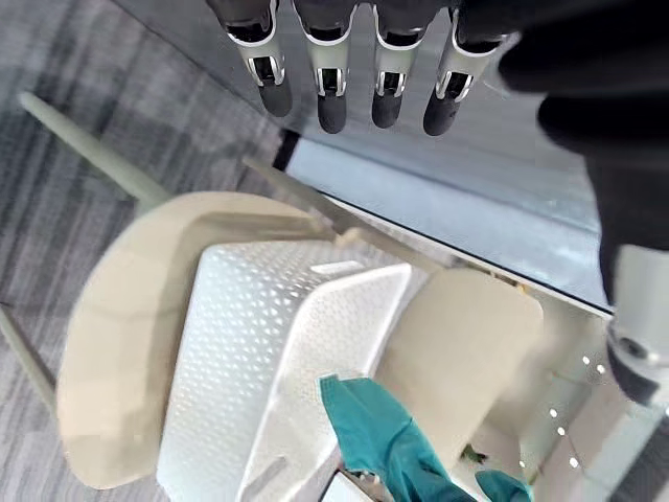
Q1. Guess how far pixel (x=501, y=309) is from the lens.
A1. The camera is 0.557 m from pixel (x=501, y=309).

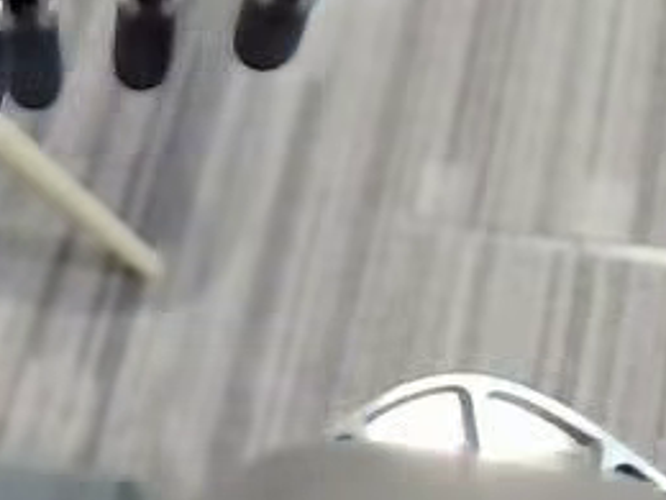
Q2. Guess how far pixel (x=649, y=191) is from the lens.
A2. The camera is 0.742 m from pixel (x=649, y=191).

